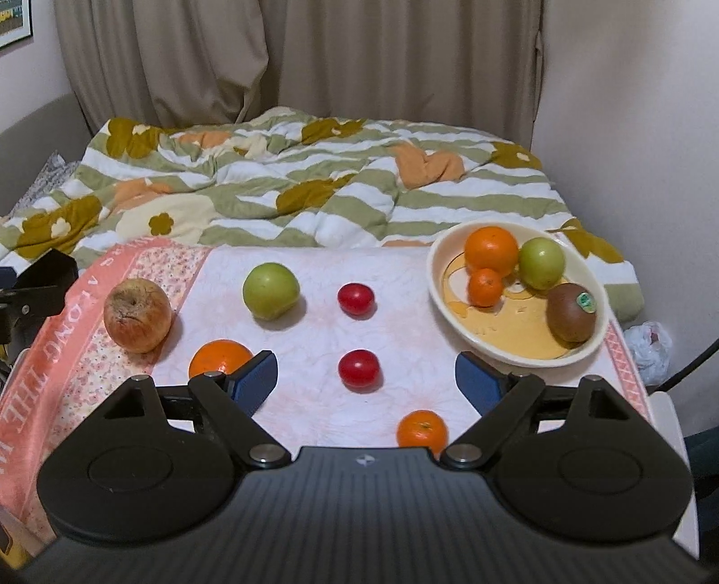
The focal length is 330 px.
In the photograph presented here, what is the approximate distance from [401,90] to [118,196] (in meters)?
1.14

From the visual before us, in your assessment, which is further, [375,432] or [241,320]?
[241,320]

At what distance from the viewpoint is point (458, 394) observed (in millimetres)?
260

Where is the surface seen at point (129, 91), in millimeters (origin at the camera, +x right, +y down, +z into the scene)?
(-1080, -866, 1075)

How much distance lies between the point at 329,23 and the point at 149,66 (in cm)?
78.1

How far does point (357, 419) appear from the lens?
246 mm

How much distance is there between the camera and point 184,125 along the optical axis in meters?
1.21

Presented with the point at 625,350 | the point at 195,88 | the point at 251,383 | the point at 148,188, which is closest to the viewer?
the point at 251,383

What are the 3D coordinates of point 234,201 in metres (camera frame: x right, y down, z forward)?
(-0.321, -0.194, 0.773)

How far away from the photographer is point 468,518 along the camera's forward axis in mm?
41

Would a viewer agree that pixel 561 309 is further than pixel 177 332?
No

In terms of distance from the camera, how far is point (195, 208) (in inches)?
29.26

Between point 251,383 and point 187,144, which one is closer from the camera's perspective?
point 251,383

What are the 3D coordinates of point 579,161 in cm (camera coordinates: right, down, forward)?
(71.3, -39.8, 90.6)

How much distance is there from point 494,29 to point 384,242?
1.09 meters

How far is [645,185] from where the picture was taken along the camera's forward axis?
0.61 m

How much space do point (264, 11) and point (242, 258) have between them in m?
1.19

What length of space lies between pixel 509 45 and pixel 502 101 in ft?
0.88

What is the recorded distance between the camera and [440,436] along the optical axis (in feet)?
0.69

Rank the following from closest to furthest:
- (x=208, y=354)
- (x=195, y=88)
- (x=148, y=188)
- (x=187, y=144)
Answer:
(x=208, y=354) < (x=148, y=188) < (x=187, y=144) < (x=195, y=88)

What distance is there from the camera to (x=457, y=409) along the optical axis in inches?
9.86

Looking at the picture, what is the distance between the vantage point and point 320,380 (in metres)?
0.27

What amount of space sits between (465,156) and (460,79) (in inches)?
21.31
